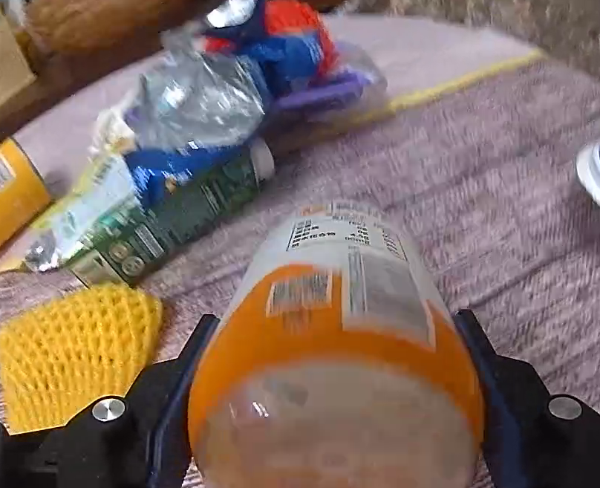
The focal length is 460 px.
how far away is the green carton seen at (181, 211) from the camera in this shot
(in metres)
0.236 metres.
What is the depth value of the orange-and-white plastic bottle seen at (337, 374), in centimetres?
7.1 centimetres.
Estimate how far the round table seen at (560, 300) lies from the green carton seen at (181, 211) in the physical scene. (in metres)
0.189 metres.
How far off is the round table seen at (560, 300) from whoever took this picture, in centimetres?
16.8 centimetres.
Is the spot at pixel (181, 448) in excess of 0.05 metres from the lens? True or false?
True.
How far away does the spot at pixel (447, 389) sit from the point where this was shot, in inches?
2.9 inches.
